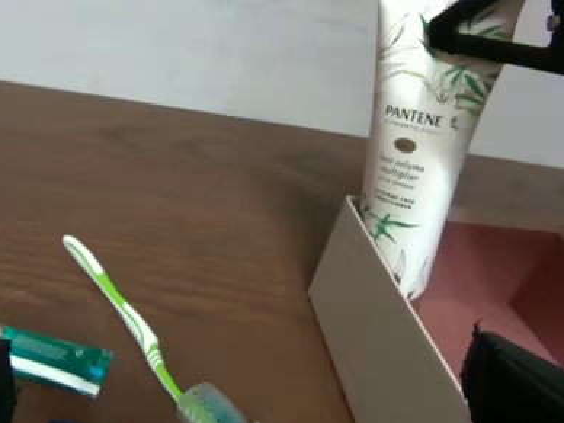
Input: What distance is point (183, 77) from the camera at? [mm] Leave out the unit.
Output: 573
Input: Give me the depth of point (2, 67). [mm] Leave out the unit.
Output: 521
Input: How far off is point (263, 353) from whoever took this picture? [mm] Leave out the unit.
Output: 314
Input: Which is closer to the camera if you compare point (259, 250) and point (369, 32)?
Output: point (259, 250)
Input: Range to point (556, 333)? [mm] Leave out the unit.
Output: 368
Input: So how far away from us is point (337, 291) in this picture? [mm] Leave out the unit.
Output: 327
